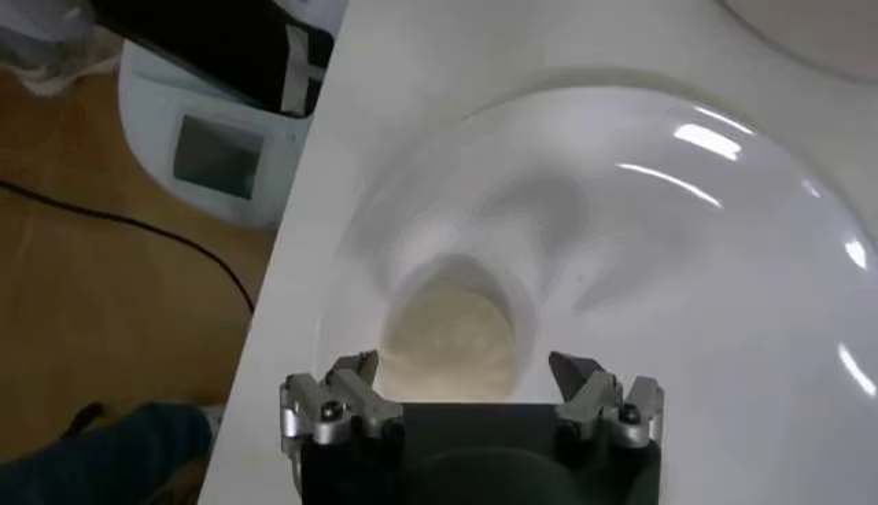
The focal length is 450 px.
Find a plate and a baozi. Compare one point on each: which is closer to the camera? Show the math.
Plate: pixel (659, 275), depth ≈ 26.5 cm
Baozi: pixel (452, 342), depth ≈ 23.5 cm
Depths: 23.5 < 26.5
Answer: baozi
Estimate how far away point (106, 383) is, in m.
1.071
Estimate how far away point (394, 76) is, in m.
0.290
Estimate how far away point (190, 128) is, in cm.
84.4
